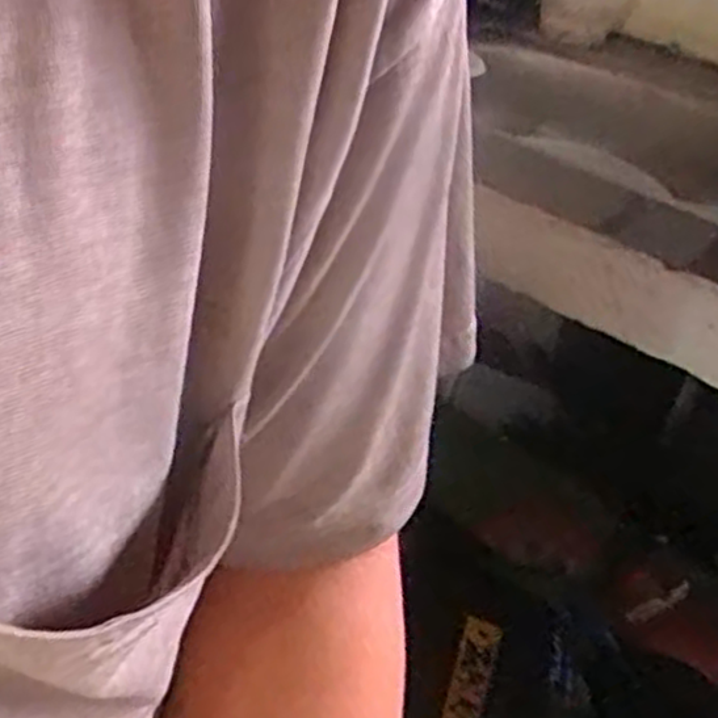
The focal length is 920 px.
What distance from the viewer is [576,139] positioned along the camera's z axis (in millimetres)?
1205

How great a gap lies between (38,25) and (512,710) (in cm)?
125.7

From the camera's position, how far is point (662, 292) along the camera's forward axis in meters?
0.831

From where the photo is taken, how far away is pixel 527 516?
134.2 centimetres

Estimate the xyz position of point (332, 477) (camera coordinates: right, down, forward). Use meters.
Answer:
(-0.008, 0.036, 0.287)

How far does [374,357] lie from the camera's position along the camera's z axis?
0.260 metres

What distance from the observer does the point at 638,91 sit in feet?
3.772

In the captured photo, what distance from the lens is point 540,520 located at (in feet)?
4.370

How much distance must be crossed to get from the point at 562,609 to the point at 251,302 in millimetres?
1167

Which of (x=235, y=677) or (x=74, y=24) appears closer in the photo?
(x=74, y=24)

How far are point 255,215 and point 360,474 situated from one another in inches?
4.82

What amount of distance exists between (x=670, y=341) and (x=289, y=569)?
24.66 inches

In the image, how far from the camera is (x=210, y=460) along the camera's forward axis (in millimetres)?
219

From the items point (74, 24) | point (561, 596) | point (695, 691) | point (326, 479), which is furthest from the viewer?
point (561, 596)

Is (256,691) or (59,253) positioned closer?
(59,253)

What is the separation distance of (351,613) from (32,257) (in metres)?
0.193

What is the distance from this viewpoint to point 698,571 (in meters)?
1.347

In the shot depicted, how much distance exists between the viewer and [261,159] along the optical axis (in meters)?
0.188

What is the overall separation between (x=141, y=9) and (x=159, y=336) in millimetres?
62

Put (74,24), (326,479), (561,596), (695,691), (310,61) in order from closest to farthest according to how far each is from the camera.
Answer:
(74,24) < (310,61) < (326,479) < (695,691) < (561,596)

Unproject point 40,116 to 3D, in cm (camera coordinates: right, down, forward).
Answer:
(-5.4, -4.1, 15.0)

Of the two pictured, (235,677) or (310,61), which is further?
(235,677)

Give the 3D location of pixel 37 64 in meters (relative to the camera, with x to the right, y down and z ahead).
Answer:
(-0.054, -0.049, 0.149)
